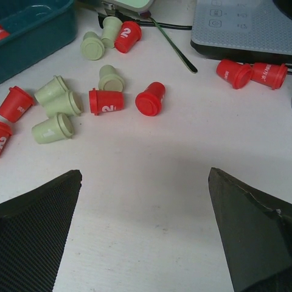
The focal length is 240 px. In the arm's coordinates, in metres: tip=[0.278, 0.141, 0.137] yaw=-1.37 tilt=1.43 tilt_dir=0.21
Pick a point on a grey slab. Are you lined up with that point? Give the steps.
Grey slab: pixel (252, 30)
Spot straight below the gripper: (145, 225)
Error right in the image ≈ 0.154 m
Error up in the image ≈ 0.254 m
Image right, in the arm's axes = (cos(yaw), sin(yaw)) = (cos(-1.37), sin(-1.37)) = (0.199, -0.980)
Image up, in the arm's axes = (-sin(yaw), cos(yaw)) = (0.980, 0.199)
Move = error right × image right + error up × image up = 0.154 × (0.199, -0.980) + 0.254 × (0.980, 0.199) = (0.280, -0.100) m
Goal = tip + move = (0.278, 0.141) + (0.280, -0.100) = (0.558, 0.041) m
Length of the move = √(0.280² + (-0.100)²) = 0.297 m
Lined up (within 0.02 m)? 0.297 ≥ 0.02, so no
